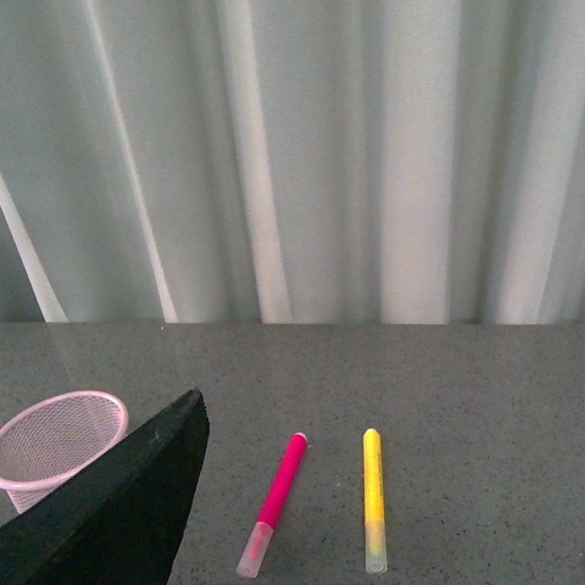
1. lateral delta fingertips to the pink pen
The arm's lateral step to align the jaws with the pink pen is 8.4 centimeters to the left.
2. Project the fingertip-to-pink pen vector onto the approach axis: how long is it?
In the gripper's forward direction, the gap from the tips to the pink pen measures 14.1 centimeters.
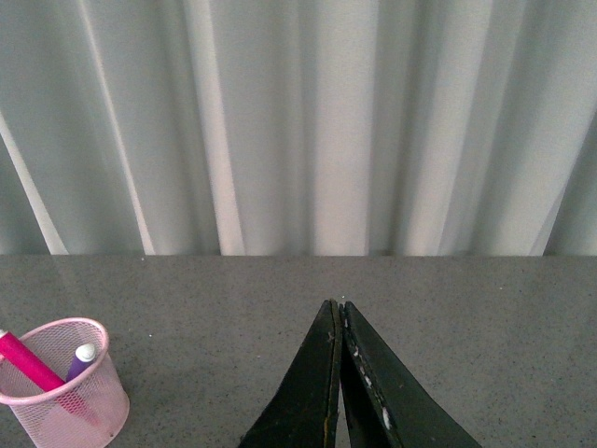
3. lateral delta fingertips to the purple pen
The arm's lateral step to align the jaws with the purple pen is 18.0 centimeters to the left.
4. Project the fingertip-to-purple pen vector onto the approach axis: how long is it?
In the gripper's forward direction, the gap from the tips to the purple pen measures 12.7 centimeters.
